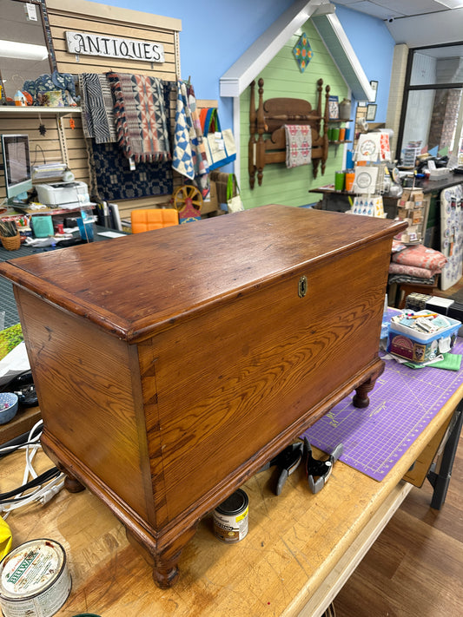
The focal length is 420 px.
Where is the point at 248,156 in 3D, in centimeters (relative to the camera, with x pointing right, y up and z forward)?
(19, 167, 458)

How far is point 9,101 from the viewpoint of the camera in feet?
8.13

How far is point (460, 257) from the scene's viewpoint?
4.60m

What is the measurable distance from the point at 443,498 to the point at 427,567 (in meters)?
0.31

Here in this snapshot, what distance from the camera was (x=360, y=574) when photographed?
1590 millimetres

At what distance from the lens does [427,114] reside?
719cm

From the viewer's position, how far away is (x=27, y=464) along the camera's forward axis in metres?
1.01

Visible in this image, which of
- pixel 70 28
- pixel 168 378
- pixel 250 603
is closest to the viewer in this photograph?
pixel 168 378

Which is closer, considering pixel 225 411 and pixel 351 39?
pixel 225 411

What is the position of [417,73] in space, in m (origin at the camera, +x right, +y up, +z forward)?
(3.07, 3.89, 6.88)

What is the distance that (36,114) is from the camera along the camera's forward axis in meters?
2.83

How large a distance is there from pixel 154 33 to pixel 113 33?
40 cm

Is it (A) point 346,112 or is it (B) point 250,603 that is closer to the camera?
(B) point 250,603

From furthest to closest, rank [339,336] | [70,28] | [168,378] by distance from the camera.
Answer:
[70,28], [339,336], [168,378]

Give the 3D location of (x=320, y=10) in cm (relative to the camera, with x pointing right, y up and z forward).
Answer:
(98, 325, 454)

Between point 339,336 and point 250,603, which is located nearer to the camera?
point 250,603

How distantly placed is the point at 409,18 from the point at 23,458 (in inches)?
292

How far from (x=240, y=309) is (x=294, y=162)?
4.60 metres

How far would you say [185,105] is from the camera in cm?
355

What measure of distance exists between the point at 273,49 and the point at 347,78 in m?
1.85

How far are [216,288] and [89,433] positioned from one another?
38 centimetres

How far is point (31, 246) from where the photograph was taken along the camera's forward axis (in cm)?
238

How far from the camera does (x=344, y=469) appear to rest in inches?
40.9
